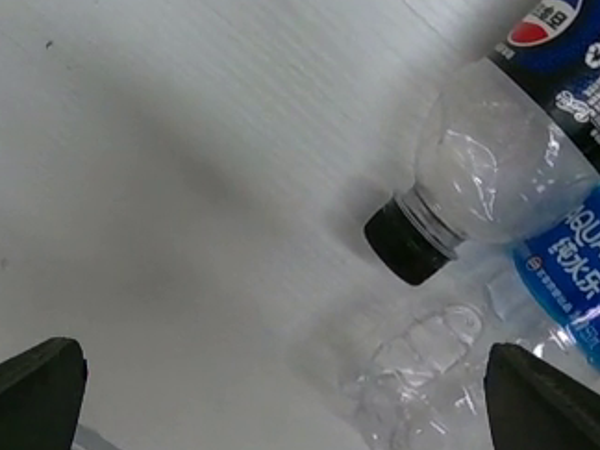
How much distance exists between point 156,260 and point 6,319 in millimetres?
69

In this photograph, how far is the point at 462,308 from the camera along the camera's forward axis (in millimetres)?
296

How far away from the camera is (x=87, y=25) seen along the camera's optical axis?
0.260m

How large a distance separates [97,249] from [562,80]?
181 mm

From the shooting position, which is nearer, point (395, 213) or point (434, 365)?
point (395, 213)

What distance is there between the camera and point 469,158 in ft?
0.743

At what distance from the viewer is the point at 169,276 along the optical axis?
11.50 inches

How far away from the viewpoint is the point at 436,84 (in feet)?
0.878

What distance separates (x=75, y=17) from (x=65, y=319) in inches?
4.70

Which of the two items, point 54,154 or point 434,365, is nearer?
point 54,154

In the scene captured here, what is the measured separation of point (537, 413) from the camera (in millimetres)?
113

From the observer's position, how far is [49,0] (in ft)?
0.843

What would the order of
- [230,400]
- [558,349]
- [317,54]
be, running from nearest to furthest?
[317,54]
[558,349]
[230,400]

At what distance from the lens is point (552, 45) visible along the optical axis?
0.216m

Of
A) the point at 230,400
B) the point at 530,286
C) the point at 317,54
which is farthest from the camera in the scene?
the point at 230,400

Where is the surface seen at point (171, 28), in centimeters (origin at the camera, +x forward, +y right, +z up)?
(26.1, -4.5, 6.9)

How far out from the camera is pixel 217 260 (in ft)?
0.952

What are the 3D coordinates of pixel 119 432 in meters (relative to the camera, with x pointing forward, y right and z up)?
(0.317, -0.080, -0.092)

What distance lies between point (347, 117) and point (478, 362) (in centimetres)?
11.9

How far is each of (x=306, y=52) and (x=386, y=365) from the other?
133mm

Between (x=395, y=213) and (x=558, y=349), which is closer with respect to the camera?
(x=395, y=213)

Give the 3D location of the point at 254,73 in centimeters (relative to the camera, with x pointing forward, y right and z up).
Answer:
(26.6, -1.6, 5.4)

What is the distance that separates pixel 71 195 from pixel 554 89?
0.177m
